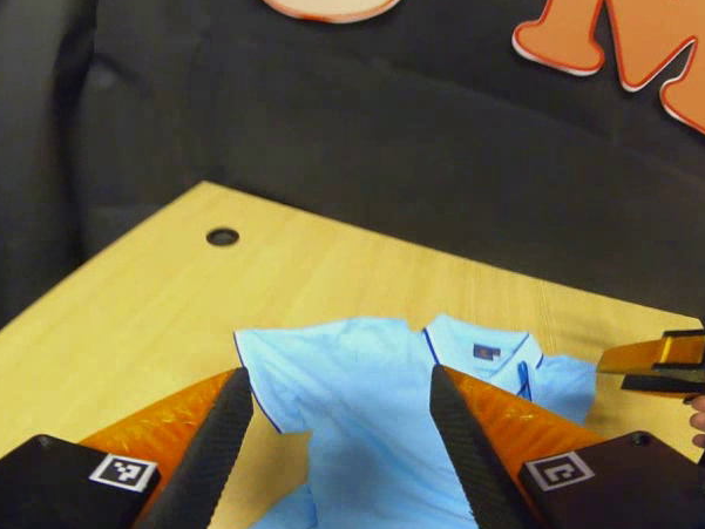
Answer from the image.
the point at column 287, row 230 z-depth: 64.0 cm
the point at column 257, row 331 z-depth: 45.2 cm
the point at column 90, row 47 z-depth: 52.5 cm
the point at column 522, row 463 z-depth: 8.2 cm
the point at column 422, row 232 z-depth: 62.8 cm
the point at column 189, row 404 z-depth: 12.0 cm
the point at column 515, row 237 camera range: 57.4 cm
